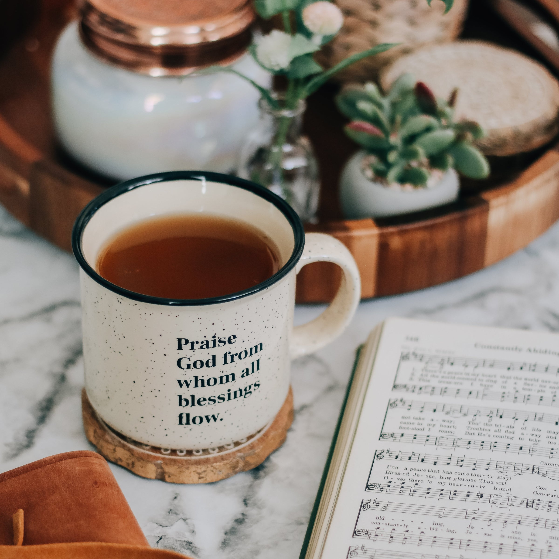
- How wide is the glass bud vase at (283, 158) where the fingers would close on it?
1) 4.1 cm
2) 19.3 cm
3) 8.9 cm
- 1) 4.1 cm
- Determine the length of the wooden coaster at (185, 458).
1) 3.9 cm
2) 2.7 cm
3) 8.1 cm
4) 5.6 cm
- 3) 8.1 cm
- How wide is the speckled ceramic mug at (199, 337), so I know how far to open the claw?
1) 4.7 cm
2) 2.2 cm
3) 9.8 cm
4) 1.1 cm
- 3) 9.8 cm
- Please, the length of the black mug rim at (185, 176)?
1) 15.7 cm
2) 9.4 cm
- 2) 9.4 cm
- distance from camera to the white ceramic planter at (391, 196)?
1) 36.0 cm
2) 23.8 cm
3) 54.4 cm
4) 82.1 cm
- 3) 54.4 cm
- How long is the white ceramic planter at (391, 196) at its longest point?
1) 8.6 cm
2) 5.9 cm
- 2) 5.9 cm
